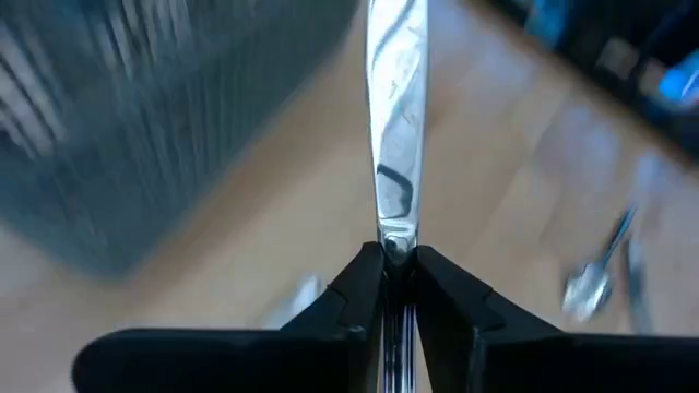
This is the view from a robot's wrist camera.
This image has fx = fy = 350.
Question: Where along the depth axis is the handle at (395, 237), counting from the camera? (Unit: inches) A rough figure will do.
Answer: 4 inches

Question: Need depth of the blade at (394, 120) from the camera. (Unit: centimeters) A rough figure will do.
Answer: 9 centimeters

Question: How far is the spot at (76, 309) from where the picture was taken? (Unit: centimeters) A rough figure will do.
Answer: 19 centimeters

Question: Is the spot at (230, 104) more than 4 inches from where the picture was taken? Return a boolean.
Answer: true

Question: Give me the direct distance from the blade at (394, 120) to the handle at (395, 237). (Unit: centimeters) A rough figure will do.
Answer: 3 centimeters

